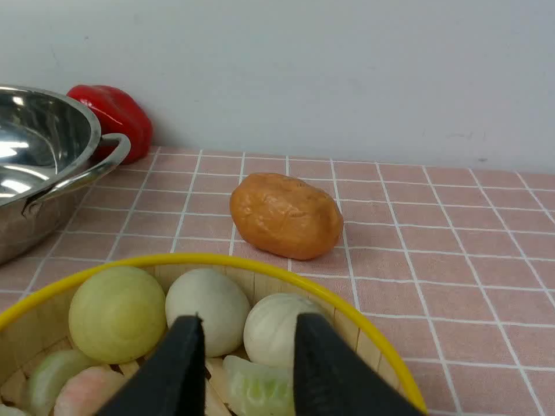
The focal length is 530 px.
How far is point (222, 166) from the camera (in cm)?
55.5
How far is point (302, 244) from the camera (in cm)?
38.7
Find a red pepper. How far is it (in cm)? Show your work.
Position in the image: (122, 117)
Opposite edges: (91, 85), (146, 154)
Size in pixels = sqrt((146 - 91)^2 + (154 - 85)^2) = 88 px
Real size: about 8.6 cm
Distance from the camera = focal length * real size / size in pixels = 530 * 8.6 / 88 = 51.8 cm
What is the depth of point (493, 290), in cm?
38.6
